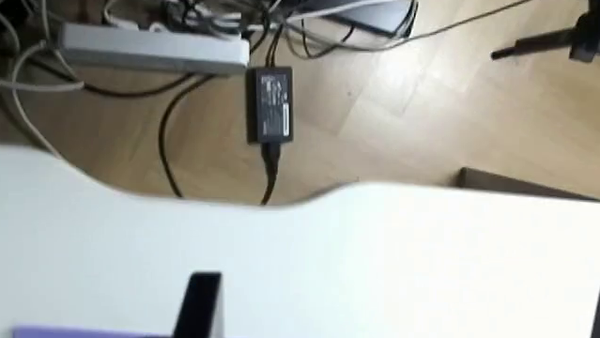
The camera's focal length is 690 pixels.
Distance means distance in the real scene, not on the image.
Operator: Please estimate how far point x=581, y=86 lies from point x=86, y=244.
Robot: 115.3 centimetres
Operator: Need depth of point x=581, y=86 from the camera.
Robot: 139.4 centimetres
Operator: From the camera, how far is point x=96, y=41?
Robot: 111.8 centimetres
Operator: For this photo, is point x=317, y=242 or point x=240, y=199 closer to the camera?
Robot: point x=317, y=242
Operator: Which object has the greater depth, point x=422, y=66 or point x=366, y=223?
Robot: point x=422, y=66
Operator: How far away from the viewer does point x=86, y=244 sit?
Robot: 52.0 centimetres
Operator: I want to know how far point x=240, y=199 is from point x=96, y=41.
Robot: 37.8 centimetres
